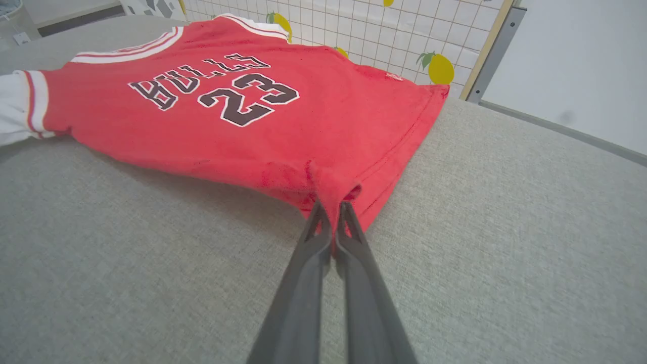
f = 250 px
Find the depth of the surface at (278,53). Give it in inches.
Roughly 13.7 inches
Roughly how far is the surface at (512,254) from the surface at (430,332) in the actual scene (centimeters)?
Roughly 8.5 centimeters
